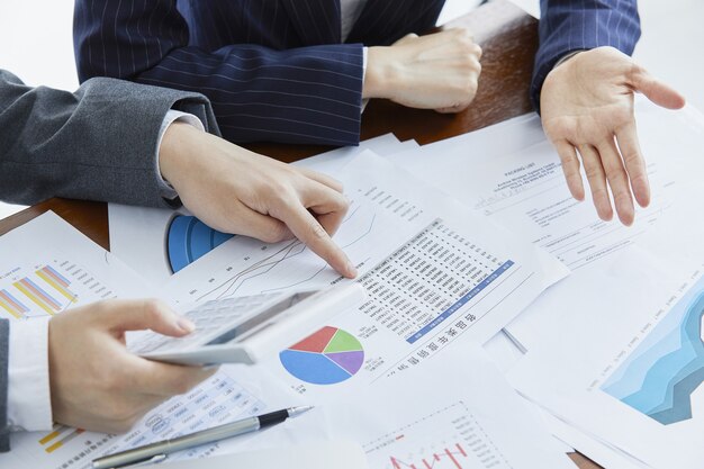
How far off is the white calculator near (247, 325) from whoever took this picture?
Estimated at 70.7 cm.
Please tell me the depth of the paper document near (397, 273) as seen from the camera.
The depth is 91.3 cm.
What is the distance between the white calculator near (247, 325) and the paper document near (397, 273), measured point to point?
roughly 22.7 cm
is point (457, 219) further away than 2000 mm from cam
no
